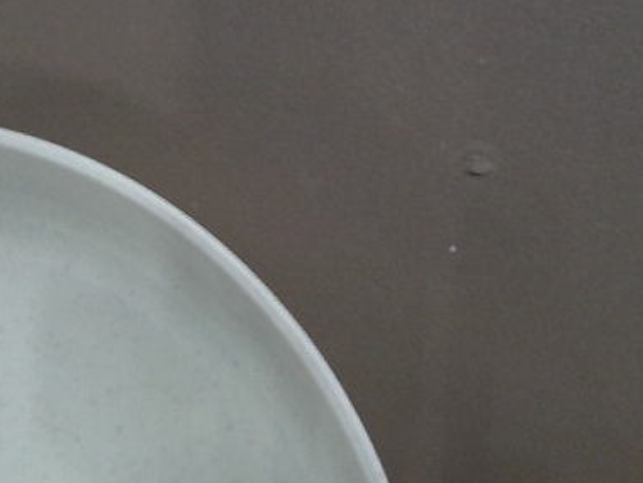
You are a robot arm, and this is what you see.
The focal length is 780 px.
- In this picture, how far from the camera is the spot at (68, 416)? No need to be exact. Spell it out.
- seventeen centimetres
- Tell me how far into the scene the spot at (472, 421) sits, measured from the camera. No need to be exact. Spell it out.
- sixteen centimetres
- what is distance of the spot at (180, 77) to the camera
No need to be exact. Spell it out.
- sixteen centimetres
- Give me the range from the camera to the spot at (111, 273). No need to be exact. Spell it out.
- sixteen centimetres
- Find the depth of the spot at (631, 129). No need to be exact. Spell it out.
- fifteen centimetres
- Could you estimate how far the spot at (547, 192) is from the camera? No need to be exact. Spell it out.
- fifteen centimetres
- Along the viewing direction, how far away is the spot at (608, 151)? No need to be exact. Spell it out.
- fifteen centimetres
